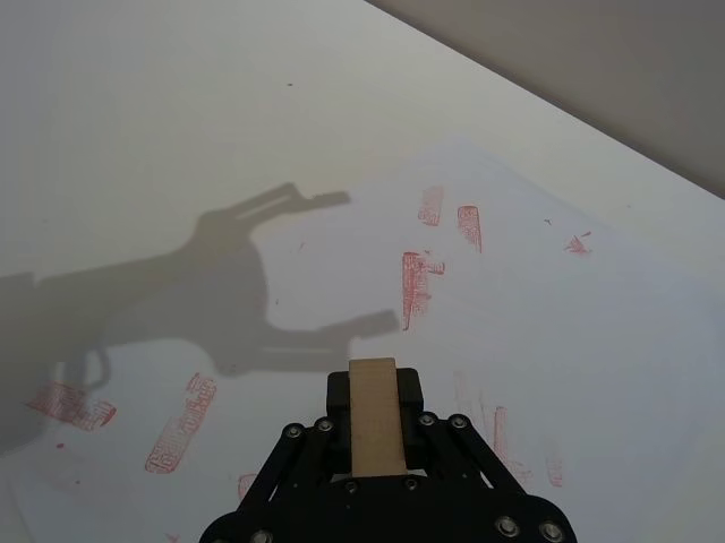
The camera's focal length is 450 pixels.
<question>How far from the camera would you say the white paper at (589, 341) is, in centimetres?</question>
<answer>Around 20.3 cm.</answer>
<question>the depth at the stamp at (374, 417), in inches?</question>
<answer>Around 5.9 in.</answer>
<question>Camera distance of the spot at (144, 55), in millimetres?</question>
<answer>Around 335 mm.</answer>
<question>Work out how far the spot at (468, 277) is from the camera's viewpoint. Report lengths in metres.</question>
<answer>Around 0.224 m.</answer>
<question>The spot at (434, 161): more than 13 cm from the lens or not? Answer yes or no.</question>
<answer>Yes.</answer>
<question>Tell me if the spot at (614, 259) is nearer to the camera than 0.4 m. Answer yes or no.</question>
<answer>Yes.</answer>
